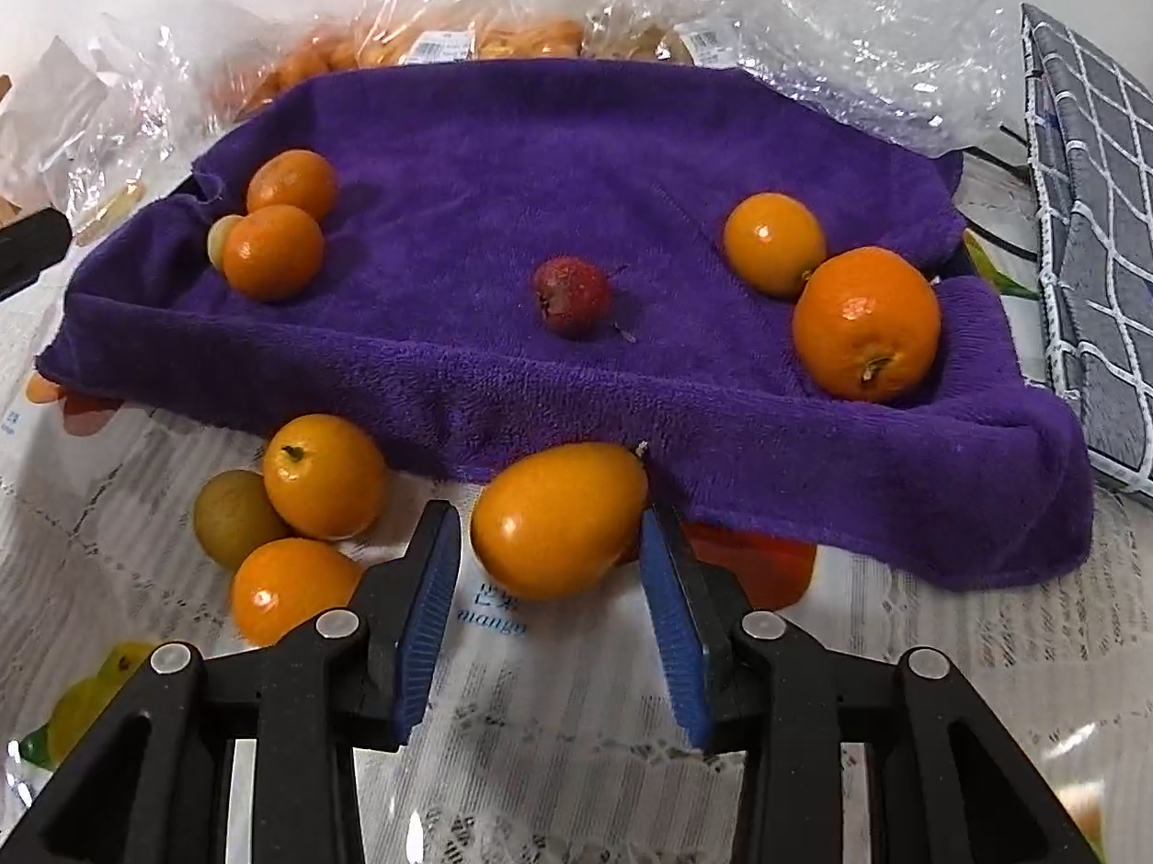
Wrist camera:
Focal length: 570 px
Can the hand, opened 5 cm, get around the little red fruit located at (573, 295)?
yes
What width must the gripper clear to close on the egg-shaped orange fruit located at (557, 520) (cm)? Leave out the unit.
4
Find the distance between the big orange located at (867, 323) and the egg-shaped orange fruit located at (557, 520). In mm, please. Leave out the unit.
89
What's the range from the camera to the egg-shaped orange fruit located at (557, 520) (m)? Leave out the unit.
0.11
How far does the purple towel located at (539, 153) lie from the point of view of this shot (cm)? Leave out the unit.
26
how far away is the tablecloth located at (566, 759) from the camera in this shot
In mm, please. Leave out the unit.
100
